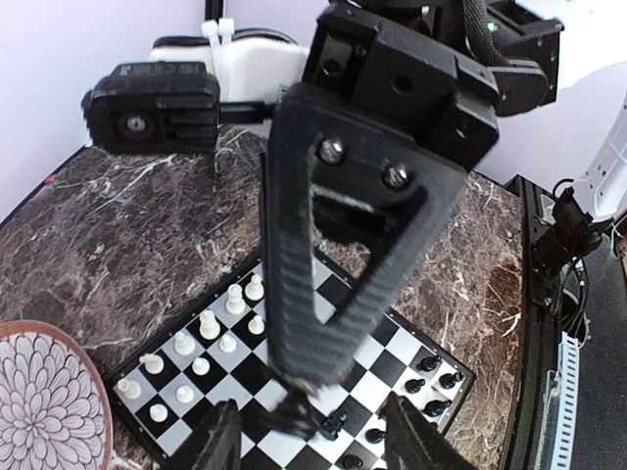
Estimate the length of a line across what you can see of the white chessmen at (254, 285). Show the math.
Actual span ≈ 2.8 cm
Edges: (254, 274), (254, 301)
Apparent span = 301 − 274 = 27 px
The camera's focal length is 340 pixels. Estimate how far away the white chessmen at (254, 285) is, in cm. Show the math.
Distance from the camera = focal length × actual span / apparent span = 340 × 2.8 / 27 = 35.3 cm
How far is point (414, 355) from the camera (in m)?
0.328
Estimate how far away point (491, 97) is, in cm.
9.2
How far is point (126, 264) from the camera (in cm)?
35.3
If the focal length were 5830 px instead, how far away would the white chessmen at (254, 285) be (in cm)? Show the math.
Distance from the camera = focal length × actual span / apparent span = 5830 × 2.8 / 27 = 604.6 cm
